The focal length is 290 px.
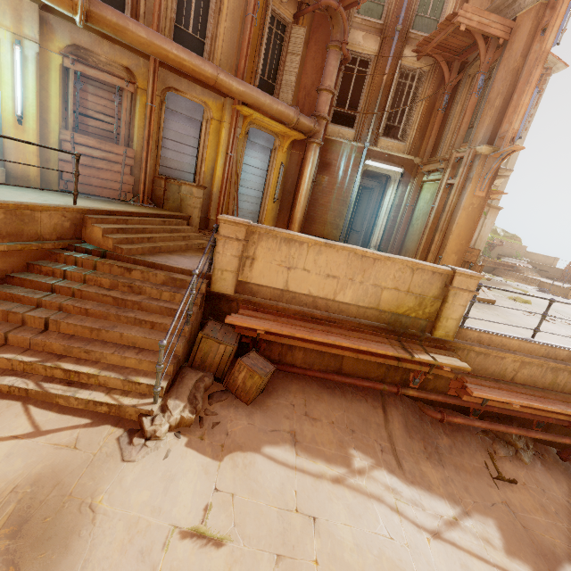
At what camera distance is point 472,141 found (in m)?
9.55

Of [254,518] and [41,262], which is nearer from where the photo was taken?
[254,518]

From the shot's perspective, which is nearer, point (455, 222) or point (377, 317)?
point (377, 317)

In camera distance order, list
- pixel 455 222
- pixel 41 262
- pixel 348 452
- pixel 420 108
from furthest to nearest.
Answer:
pixel 420 108, pixel 455 222, pixel 41 262, pixel 348 452

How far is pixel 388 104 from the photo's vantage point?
1134 centimetres

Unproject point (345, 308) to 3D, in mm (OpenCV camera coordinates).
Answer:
(1262, 477, 5980)

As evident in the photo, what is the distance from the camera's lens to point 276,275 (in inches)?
228

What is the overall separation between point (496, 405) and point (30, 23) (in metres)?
13.0

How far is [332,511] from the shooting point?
3.86m

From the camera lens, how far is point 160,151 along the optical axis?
29.3 feet

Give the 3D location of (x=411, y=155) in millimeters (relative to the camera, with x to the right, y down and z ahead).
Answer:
(5327, -5478, 12047)

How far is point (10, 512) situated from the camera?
2.72m

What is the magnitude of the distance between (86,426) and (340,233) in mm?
11205

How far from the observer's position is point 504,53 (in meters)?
8.87

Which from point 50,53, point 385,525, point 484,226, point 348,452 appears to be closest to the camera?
point 385,525

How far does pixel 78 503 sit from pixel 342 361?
4725 mm

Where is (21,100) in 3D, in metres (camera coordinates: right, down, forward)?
(-5.93, -4.17, 6.43)

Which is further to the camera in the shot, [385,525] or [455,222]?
[455,222]

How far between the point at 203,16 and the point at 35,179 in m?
6.95

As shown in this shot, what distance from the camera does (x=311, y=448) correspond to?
4.66m

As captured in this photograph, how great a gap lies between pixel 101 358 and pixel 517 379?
8283mm

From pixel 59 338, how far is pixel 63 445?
5.56ft

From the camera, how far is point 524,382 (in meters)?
6.39
